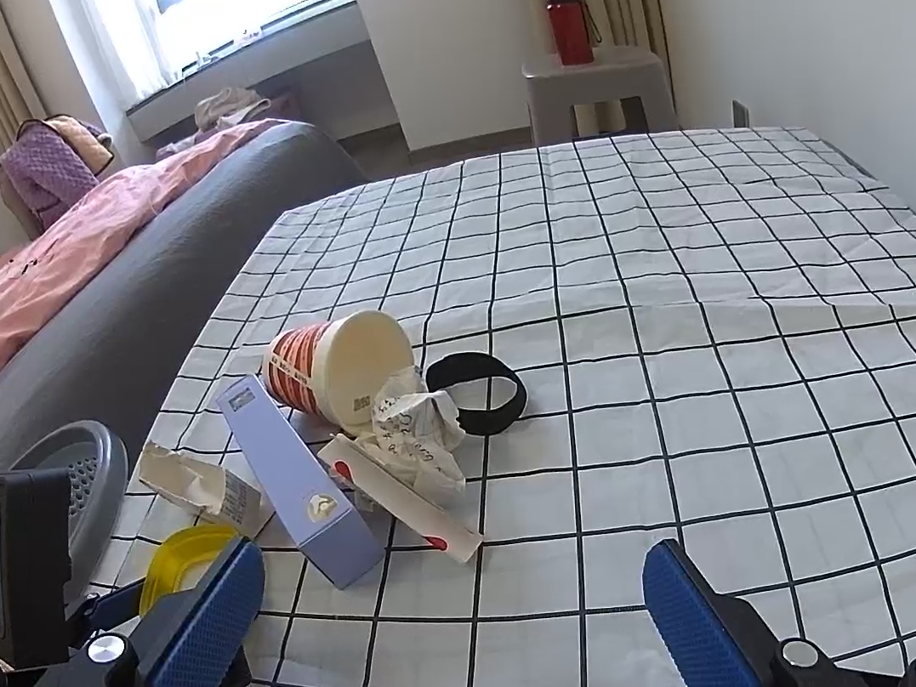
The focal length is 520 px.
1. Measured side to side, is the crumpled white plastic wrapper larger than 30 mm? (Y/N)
Y
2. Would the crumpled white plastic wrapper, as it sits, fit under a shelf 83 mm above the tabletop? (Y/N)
Y
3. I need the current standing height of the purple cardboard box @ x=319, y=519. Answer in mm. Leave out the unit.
41
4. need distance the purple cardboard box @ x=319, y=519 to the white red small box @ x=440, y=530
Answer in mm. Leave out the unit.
54
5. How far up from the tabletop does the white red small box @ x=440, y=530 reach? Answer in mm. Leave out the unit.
46
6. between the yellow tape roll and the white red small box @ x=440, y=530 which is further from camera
yellow tape roll
